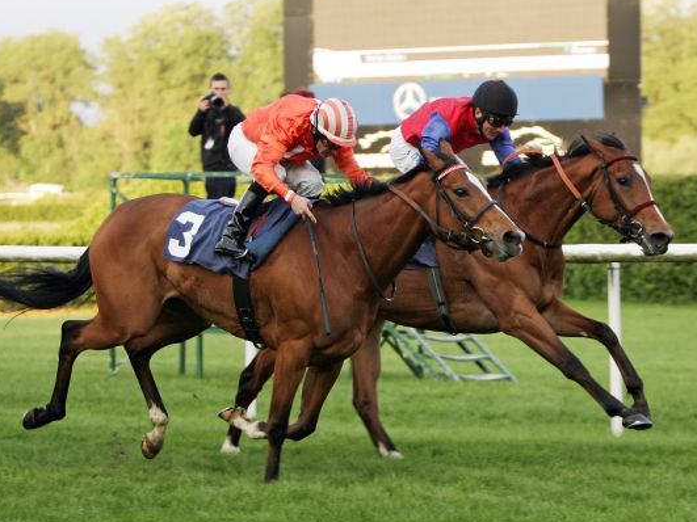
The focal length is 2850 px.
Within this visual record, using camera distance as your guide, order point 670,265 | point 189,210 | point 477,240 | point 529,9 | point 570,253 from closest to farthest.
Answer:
point 477,240 < point 189,210 < point 570,253 < point 529,9 < point 670,265

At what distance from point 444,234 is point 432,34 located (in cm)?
2172

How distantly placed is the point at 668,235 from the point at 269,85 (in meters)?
66.1

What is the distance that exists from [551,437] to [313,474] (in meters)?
3.39

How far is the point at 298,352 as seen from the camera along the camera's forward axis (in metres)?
11.2

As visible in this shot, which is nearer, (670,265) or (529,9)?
(529,9)

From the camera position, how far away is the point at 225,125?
20868 mm

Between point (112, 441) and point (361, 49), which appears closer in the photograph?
point (112, 441)

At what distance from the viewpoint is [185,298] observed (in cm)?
1248

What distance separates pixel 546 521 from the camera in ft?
32.5

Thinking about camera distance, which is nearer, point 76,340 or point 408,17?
point 76,340

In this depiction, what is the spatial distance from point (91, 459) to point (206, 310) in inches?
38.3

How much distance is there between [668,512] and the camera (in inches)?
407

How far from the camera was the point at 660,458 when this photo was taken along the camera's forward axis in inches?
518

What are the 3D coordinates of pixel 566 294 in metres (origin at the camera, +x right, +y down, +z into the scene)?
(3.15, 0.48, 41.19)

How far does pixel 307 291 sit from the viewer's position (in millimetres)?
11260

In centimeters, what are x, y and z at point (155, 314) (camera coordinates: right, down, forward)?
(-85, 23, 1259)

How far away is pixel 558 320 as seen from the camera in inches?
518

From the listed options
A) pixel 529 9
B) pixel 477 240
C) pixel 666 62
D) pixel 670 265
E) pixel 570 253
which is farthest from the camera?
pixel 666 62

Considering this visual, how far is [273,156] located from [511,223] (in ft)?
4.55

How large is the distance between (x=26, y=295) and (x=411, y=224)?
303 centimetres

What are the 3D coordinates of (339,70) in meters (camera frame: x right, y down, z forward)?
(-0.11, -2.20, 32.82)

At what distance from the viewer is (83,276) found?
13.5m
